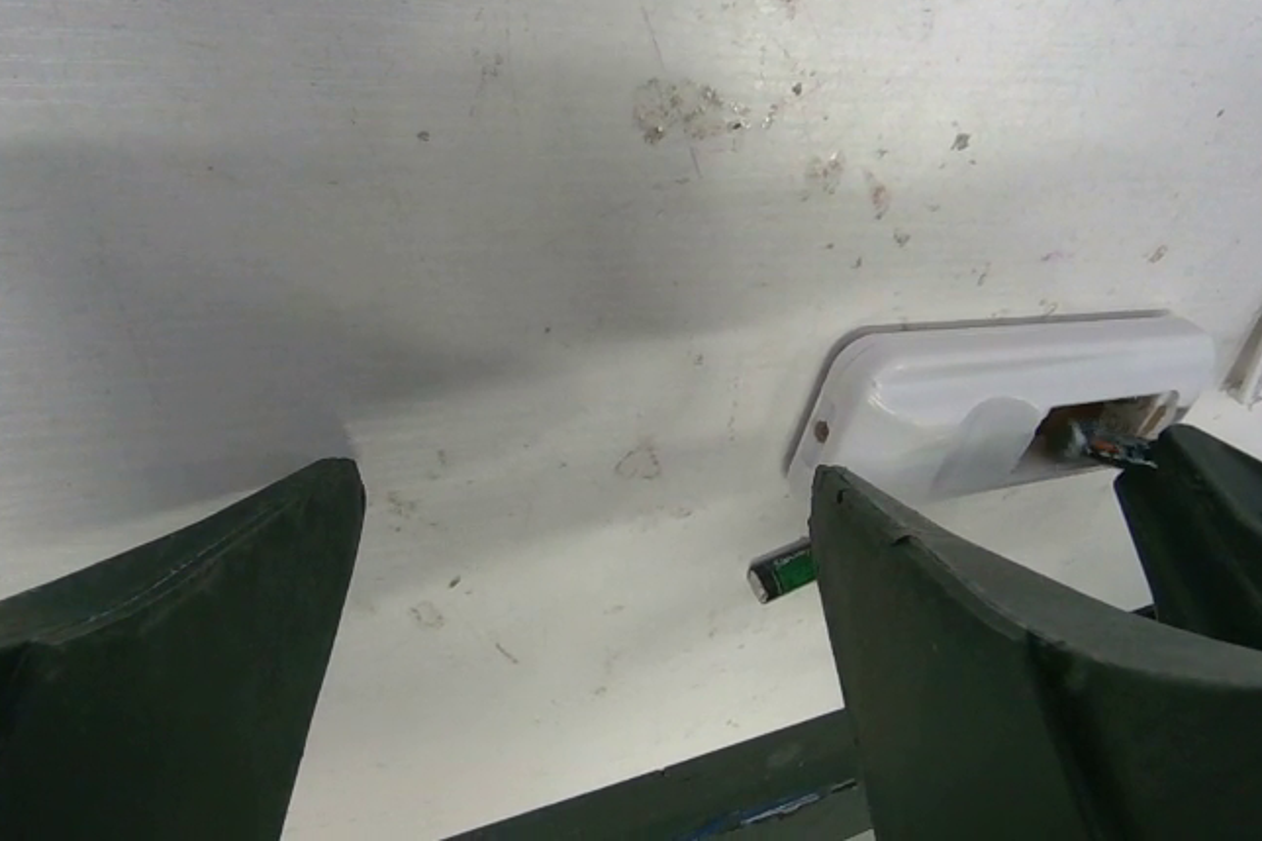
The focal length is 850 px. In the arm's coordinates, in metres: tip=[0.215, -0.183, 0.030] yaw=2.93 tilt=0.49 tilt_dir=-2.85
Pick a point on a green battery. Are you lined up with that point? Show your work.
Green battery: at (780, 571)
Spot straight below the gripper: (536, 398)
Gap right in the picture ≈ 0.065 m
Gap up in the picture ≈ -0.078 m
Picture right, in the arm's axes = (cos(yaw), sin(yaw)) = (cos(2.93), sin(2.93)) = (-0.978, 0.210)
Picture up, in the arm's axes = (-sin(yaw), cos(yaw)) = (-0.210, -0.978)
Move = gap right × picture right + gap up × picture up = 0.065 × (-0.978, 0.210) + (-0.078) × (-0.210, -0.978) = (-0.047, 0.090) m
New position = tip + move = (0.215, -0.183) + (-0.047, 0.090) = (0.168, -0.093) m
Distance to move = √((-0.047)² + 0.090²) = 0.102 m
Lined up (within 0.02 m)? 0.102 ≥ 0.02, so no
